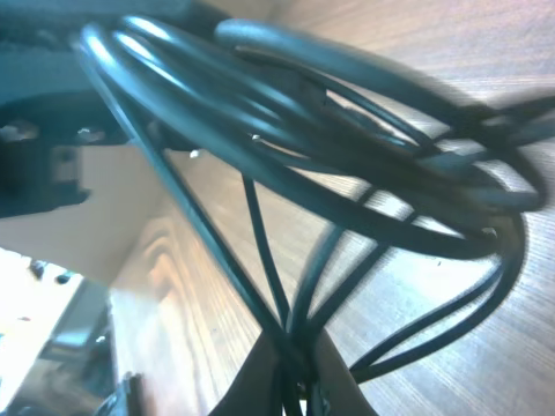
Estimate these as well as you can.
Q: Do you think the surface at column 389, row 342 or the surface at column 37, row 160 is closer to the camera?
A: the surface at column 37, row 160
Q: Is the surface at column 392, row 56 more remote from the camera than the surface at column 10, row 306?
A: no
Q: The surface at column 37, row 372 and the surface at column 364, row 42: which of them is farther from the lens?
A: the surface at column 37, row 372
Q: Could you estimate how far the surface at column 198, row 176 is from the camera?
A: roughly 753 millimeters
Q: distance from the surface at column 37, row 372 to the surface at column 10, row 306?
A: roughly 373 millimeters
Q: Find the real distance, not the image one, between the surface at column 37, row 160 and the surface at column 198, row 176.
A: roughly 635 millimeters
